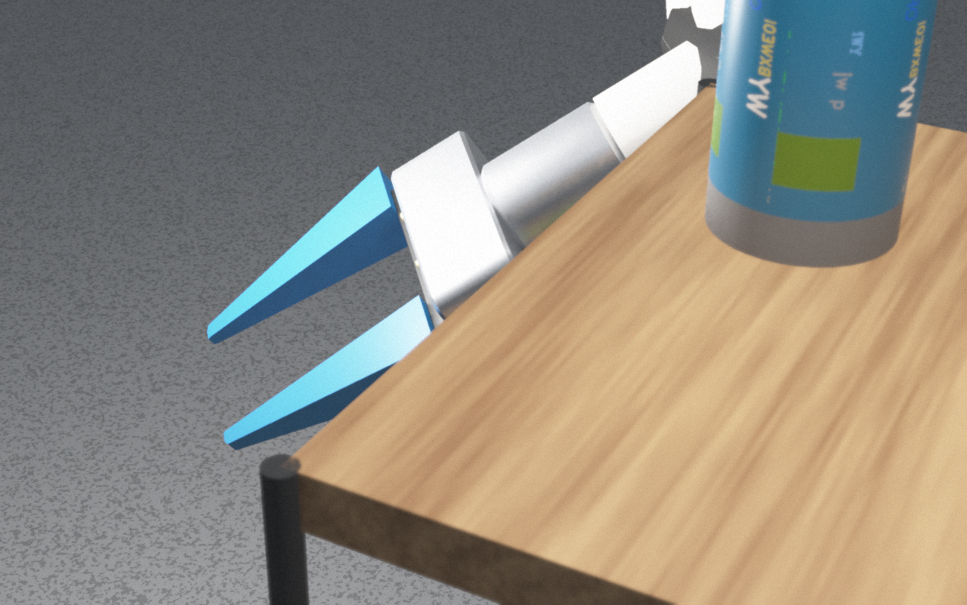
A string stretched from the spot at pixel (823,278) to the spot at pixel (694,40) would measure 244 mm.
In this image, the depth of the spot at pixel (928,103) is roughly 1817 mm.
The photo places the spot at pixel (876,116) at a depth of 418 mm.
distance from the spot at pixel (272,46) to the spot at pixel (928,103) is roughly 833 mm
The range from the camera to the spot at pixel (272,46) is 1963 mm.
